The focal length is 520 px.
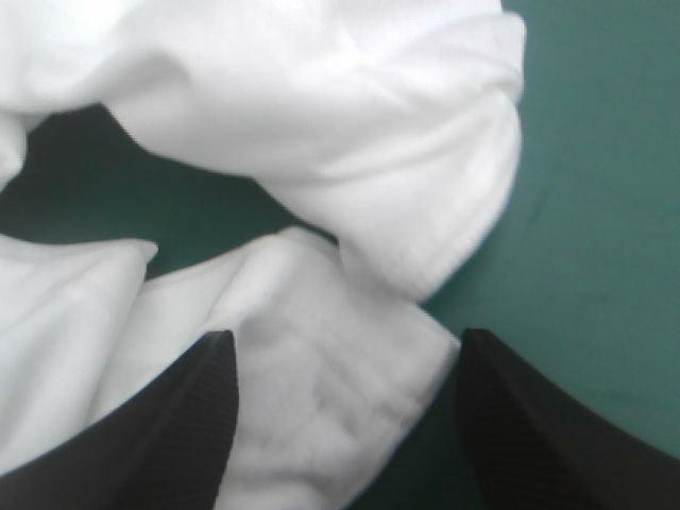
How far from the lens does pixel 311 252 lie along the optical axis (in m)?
0.133

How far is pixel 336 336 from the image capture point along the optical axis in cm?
12.7

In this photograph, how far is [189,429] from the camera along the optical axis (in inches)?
3.54

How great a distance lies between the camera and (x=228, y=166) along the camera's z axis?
0.383 feet

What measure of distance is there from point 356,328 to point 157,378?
0.049 metres

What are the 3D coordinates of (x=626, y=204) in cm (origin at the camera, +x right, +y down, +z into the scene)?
(7.1, -0.6, 13.1)

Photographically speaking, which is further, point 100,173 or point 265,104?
point 100,173

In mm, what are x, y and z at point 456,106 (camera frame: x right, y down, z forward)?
(25, -27, 114)

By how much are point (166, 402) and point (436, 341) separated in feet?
0.205

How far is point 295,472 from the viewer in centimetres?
12.0

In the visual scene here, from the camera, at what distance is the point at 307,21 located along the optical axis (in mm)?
105

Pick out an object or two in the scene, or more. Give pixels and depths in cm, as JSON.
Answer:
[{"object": "T-shirt", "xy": [318, 105], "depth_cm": 10.4}, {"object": "cover", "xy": [228, 122], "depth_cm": 10.6}]

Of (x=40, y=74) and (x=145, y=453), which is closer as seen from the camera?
(x=145, y=453)

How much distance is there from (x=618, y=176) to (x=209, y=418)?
0.365 ft

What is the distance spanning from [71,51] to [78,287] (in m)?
0.054

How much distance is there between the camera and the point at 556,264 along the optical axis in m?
0.130

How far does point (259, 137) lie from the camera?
10.8 cm
